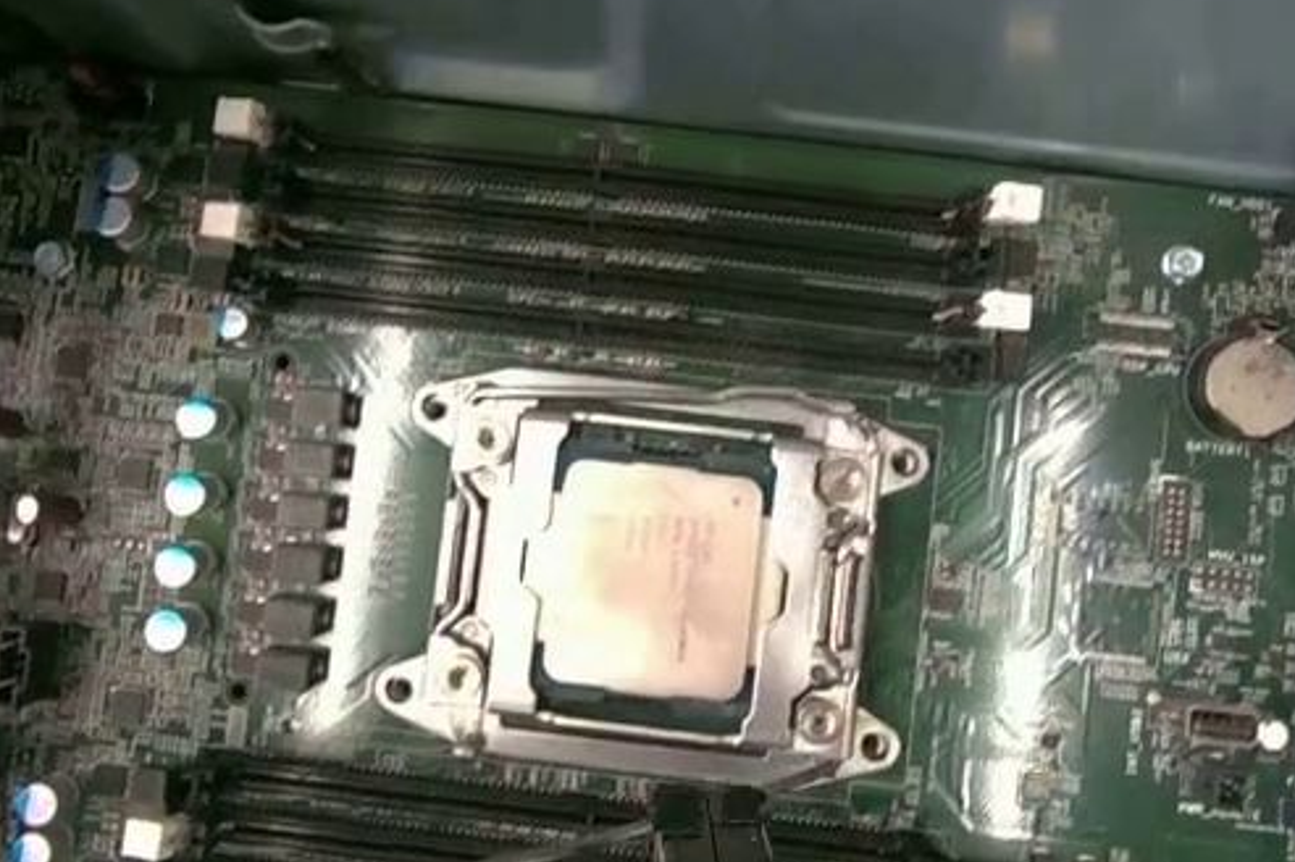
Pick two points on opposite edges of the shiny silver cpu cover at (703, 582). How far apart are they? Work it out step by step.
Actual span ≈ 8.1 cm
Endpoints: (443, 557), (864, 598)
Span in the image = √((864 - 443)² + (598 - 557)²) = 423 px
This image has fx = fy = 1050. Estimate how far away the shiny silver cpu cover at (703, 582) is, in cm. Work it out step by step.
Distance = focal length × actual span / span in the image = 1050 × 8.1 / 423 = 20.1 cm
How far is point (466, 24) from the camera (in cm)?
19.0
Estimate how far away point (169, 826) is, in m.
0.19
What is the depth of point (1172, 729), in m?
0.20
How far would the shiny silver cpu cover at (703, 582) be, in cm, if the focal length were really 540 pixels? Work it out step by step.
Distance = focal length × actual span / span in the image = 540 × 8.1 / 423 = 10.3 cm
